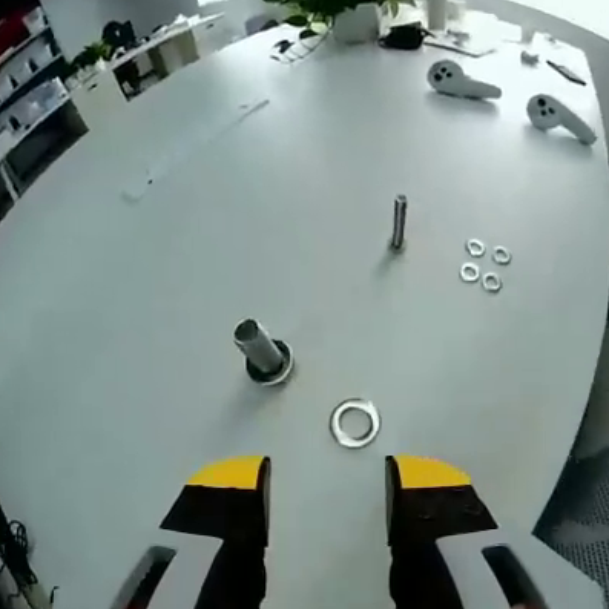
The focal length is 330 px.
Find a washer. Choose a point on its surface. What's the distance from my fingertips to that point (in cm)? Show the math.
Where the fingertips would meet: pixel (316, 439), depth ~ 12.4 cm
Washer: pixel (352, 407), depth ~ 21.8 cm
Forward = object depth - fingertip depth = 21.8 - 12.4 = 9.4 cm
Right of the fingertips ~ 2.3 cm
Down from the fingertips ~ 1.4 cm
Distance = sqrt(forward**2 + right**2 + down**2) = sqrt(9.4**2 + 2.3**2 + 1.4**2) = 9.8 cm
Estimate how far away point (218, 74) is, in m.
0.621
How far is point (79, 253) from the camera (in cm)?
35.0
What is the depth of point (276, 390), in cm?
23.1
